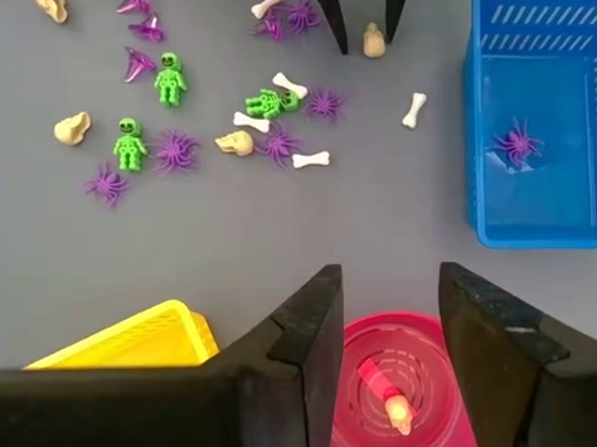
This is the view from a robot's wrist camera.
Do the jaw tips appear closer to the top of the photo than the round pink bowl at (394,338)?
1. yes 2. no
1.

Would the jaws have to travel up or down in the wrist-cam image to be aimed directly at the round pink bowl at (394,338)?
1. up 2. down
2.

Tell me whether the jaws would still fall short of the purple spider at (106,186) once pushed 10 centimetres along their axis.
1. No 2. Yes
2.

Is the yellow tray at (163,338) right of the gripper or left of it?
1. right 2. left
2.

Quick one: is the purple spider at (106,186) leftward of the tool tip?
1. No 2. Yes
2.

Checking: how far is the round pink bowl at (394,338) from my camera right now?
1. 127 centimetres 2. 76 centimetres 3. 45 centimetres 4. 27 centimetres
4.

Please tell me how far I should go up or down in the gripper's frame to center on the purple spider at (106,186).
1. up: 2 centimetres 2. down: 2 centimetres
2.

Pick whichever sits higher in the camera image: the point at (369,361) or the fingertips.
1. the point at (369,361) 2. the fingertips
2.

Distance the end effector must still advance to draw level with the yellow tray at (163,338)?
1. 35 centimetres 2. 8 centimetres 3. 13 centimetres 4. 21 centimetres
3.

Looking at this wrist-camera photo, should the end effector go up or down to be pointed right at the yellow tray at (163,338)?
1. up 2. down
2.

